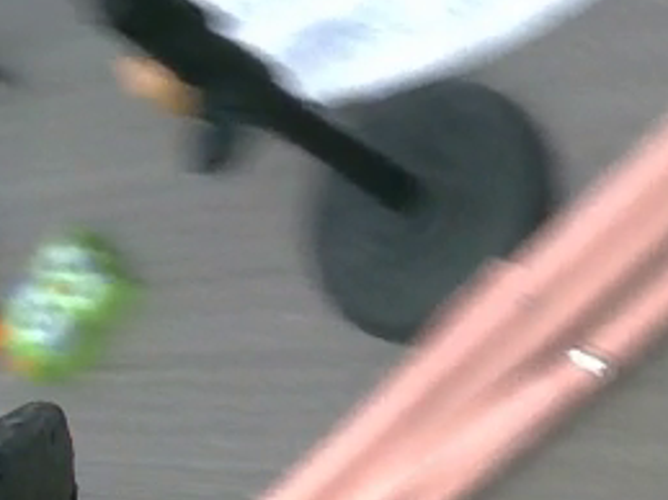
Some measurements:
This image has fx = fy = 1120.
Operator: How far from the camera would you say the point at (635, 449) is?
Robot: Maybe 38.3 cm.
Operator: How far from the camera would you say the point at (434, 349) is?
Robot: Maybe 38.3 cm.
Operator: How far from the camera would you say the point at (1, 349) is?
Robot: Maybe 58.7 cm.
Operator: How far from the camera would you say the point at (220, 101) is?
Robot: Maybe 34.0 cm.
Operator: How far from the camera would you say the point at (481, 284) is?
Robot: Maybe 41.8 cm.
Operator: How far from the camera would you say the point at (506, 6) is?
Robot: Maybe 47.3 cm.
